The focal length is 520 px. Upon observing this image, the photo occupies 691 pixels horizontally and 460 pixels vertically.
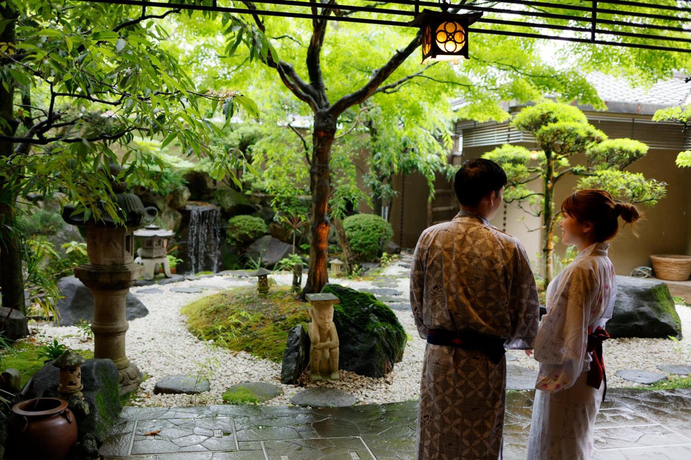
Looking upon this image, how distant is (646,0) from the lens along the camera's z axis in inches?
261

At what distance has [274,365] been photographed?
6215 mm

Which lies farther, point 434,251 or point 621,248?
point 621,248

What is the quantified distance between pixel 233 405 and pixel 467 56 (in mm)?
3783

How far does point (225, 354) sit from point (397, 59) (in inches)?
184

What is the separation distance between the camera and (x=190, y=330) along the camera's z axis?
761 cm

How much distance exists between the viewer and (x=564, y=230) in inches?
116

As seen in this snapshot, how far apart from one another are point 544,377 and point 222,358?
4615mm

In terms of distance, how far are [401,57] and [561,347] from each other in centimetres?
559

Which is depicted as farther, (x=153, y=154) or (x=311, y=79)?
(x=153, y=154)

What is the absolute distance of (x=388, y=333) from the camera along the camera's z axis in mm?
6301

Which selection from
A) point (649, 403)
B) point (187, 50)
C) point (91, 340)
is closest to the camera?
point (649, 403)

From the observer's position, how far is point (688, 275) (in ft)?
44.5

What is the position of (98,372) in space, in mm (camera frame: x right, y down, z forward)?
(-2096, 1210, 4406)

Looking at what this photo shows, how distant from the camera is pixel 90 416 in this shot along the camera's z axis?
402 centimetres

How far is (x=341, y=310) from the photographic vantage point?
6.23 meters

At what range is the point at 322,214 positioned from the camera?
321 inches

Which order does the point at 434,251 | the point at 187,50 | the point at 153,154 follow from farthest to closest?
1. the point at 153,154
2. the point at 187,50
3. the point at 434,251

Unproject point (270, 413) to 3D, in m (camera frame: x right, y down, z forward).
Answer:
(-0.69, 1.69, 4.79)

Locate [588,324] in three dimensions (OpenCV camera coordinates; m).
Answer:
(1.29, 0.50, 2.76)

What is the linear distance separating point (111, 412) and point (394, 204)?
14.0 meters

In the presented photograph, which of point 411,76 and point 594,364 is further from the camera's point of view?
point 411,76

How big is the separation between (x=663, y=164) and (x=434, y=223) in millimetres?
6597
